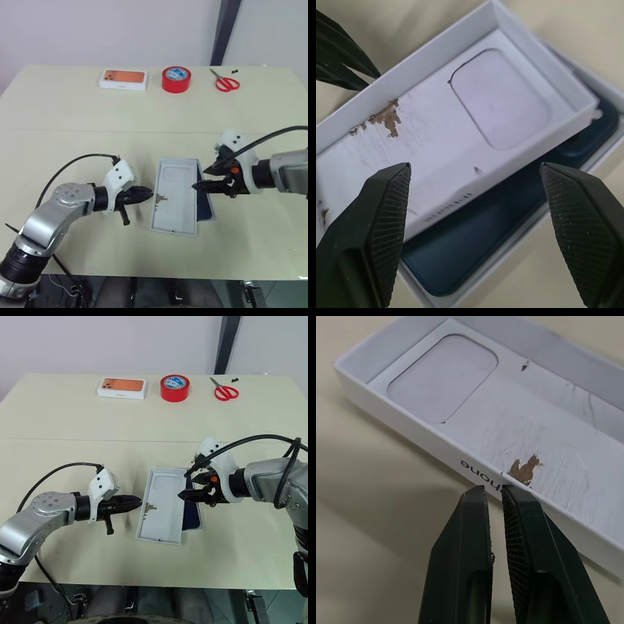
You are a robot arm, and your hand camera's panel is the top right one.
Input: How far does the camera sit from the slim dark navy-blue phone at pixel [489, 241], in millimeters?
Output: 152 mm.
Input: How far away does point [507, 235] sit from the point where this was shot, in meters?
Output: 0.151 m.
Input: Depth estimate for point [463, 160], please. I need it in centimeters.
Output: 16.3 cm.
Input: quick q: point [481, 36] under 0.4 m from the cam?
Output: Yes.
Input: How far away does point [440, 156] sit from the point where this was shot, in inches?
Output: 6.6 in.
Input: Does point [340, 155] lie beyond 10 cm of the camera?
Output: Yes.
